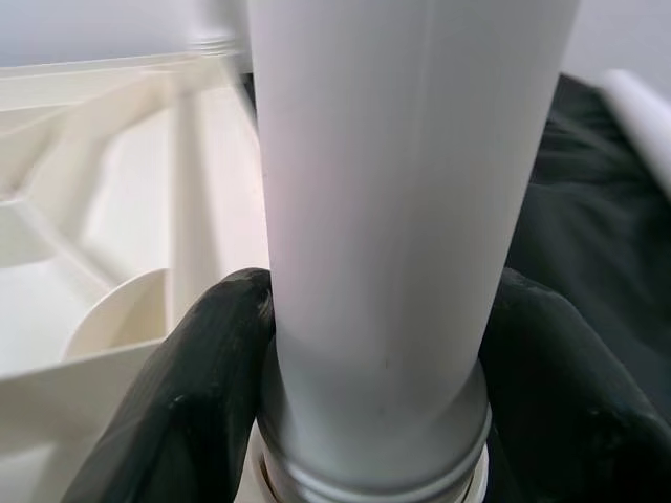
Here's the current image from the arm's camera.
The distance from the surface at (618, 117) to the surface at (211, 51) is 454 millimetres.
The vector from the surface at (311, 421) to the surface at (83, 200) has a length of 277 millimetres.
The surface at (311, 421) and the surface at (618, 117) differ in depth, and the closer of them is the surface at (311, 421).
